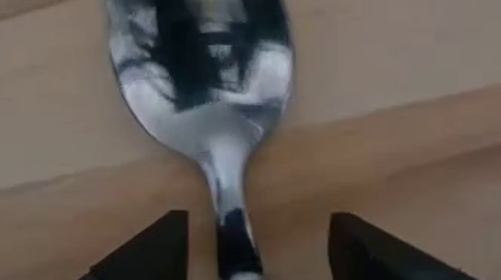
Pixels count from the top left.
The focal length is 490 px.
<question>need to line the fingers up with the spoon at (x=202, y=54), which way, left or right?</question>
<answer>left</answer>
